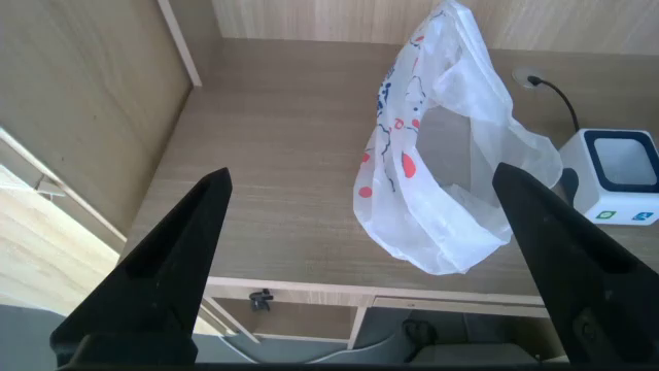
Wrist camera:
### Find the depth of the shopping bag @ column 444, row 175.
roughly 48 centimetres

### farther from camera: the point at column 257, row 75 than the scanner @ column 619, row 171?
yes

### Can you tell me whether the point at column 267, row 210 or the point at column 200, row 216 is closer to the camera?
the point at column 200, row 216

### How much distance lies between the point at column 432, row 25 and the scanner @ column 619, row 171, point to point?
roughly 29 centimetres

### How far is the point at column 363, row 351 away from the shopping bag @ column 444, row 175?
roughly 71 centimetres

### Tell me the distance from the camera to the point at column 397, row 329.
roughly 102 centimetres

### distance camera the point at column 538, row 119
roughly 54 centimetres

